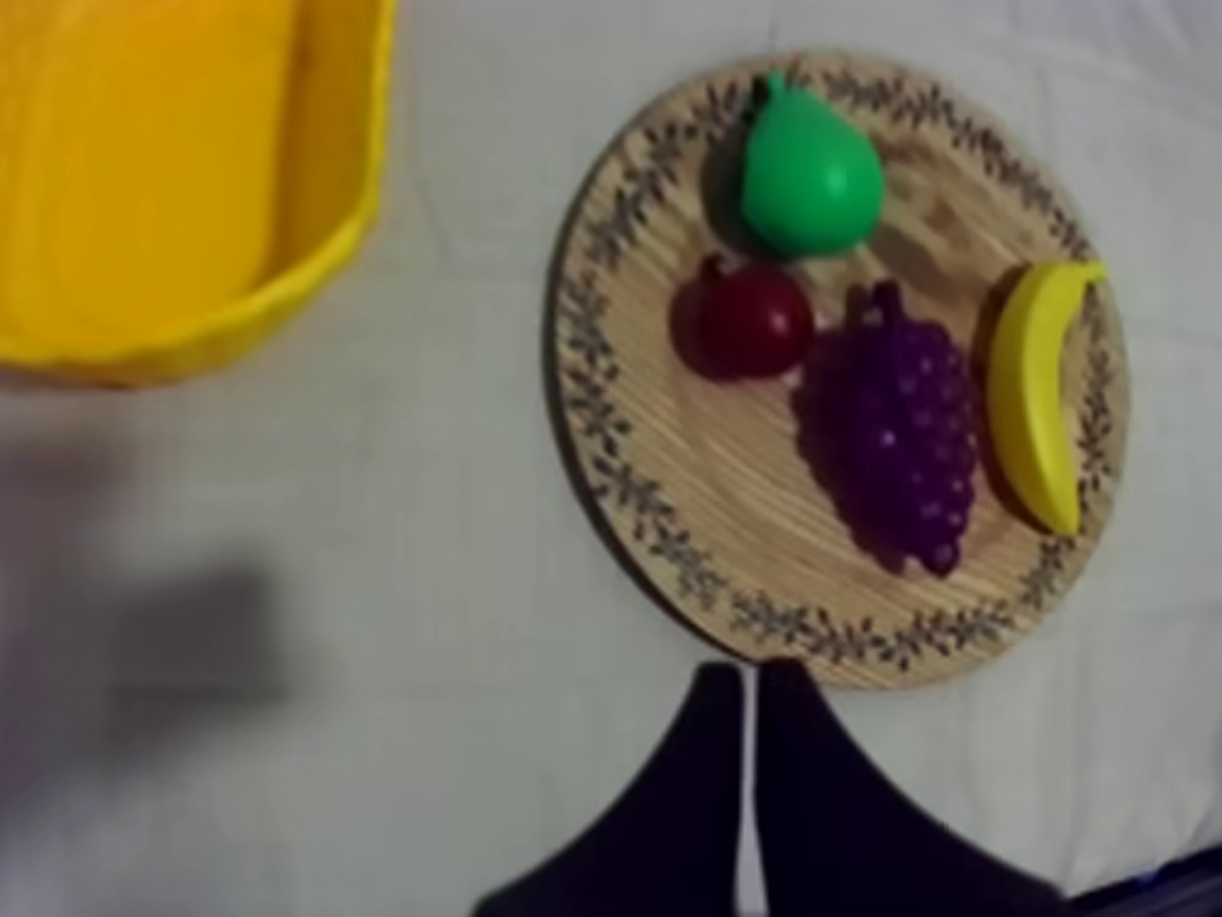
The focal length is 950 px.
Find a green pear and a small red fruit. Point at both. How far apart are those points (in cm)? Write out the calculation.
Green pear: pixel (806, 176), depth ~ 39.4 cm
Small red fruit: pixel (745, 318), depth ~ 39.1 cm
Offset across the image ~ 6.8 cm
Depth offset = 39.4 - 39.1 = 0.3 cm
Distance = sqrt(offset across the image**2 + depth offset**2) = sqrt(6.8**2 + 0.3**2) = 6.8 cm
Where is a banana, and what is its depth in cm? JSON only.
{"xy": [1032, 391], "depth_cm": 45.4}
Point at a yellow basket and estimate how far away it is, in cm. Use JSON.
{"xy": [130, 184], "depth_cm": 33.2}
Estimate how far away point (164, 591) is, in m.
0.328
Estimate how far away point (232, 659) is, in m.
0.337
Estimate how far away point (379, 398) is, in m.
0.372
